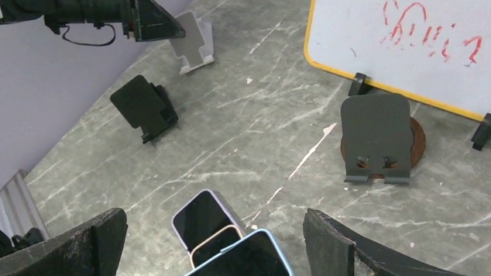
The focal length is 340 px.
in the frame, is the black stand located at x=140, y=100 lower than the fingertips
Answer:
No.
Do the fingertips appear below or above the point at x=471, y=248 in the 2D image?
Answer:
The fingertips appear above the point at x=471, y=248 in the 2D image.
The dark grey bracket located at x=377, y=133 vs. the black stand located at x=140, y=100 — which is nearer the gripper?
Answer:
The dark grey bracket is the nearer one.
